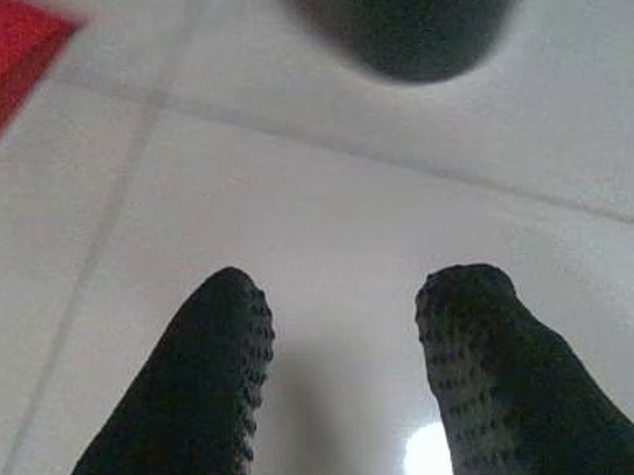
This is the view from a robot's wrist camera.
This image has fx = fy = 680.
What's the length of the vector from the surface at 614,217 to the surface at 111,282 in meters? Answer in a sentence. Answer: I'd say 0.510 m.
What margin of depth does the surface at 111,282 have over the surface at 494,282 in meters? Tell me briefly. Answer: About 0.611 m further away.
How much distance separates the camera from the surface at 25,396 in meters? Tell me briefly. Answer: Depth: 0.674 m.
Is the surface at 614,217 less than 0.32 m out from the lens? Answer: no
